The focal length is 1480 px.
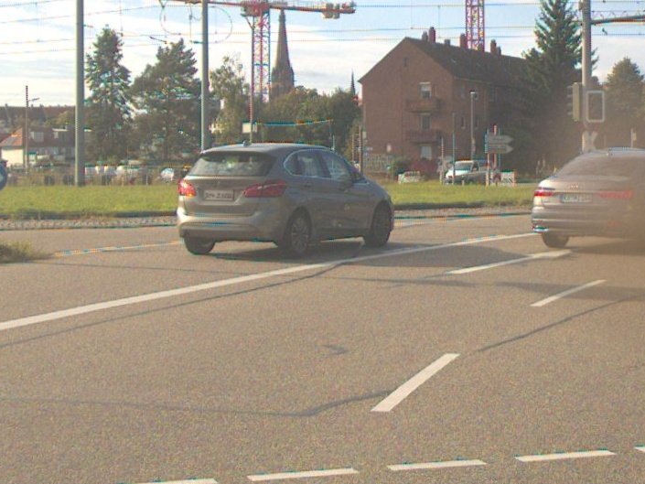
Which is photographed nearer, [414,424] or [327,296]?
[414,424]

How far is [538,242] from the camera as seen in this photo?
23.0m

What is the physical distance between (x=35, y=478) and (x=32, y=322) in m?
6.53

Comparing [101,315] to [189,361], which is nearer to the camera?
[189,361]

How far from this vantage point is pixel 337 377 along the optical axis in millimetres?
10158

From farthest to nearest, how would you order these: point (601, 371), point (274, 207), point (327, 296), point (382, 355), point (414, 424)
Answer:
point (274, 207) > point (327, 296) > point (382, 355) > point (601, 371) > point (414, 424)

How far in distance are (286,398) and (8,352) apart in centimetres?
299

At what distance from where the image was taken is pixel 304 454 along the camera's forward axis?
762 centimetres

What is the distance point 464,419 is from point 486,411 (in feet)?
1.01

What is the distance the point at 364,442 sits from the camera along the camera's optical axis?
26.1 feet

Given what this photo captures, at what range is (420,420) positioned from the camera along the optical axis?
8.54 meters

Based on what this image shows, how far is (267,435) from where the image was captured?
26.7 ft

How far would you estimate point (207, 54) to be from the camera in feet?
199

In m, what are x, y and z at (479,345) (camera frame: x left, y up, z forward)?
(-1.25, -0.79, 11.75)

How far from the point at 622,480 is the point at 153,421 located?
113 inches

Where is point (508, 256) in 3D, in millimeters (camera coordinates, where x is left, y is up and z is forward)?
(-2612, -198, 20729)

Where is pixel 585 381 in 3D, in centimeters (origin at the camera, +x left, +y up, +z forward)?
(-179, -91, 996)

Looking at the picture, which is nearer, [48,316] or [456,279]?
[48,316]

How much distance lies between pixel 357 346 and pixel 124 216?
63.6 feet

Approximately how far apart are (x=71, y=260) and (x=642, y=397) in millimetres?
12229

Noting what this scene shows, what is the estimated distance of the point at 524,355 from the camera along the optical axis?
11180mm

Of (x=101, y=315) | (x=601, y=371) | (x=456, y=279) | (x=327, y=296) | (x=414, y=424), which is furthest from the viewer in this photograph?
(x=456, y=279)

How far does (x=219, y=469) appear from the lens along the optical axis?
7.28 m
